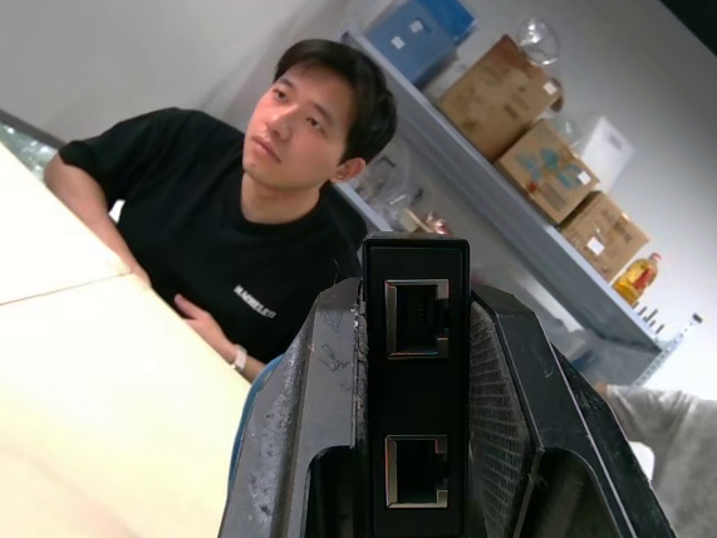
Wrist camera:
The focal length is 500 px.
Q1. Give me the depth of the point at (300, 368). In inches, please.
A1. 2.8 inches

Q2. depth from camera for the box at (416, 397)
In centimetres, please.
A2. 8.8 centimetres

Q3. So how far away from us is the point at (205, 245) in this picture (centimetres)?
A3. 82.2 centimetres

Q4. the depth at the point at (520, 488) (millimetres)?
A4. 62 millimetres

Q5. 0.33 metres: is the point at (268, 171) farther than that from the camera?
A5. yes

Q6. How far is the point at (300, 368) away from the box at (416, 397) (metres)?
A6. 0.027 metres

